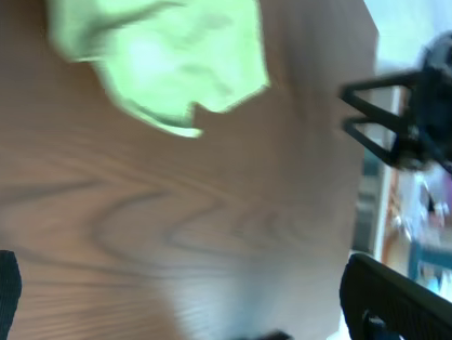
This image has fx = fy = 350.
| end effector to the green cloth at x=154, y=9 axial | 11.2 inches |
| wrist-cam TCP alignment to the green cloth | Left by 0.9 inches and up by 1.6 inches |
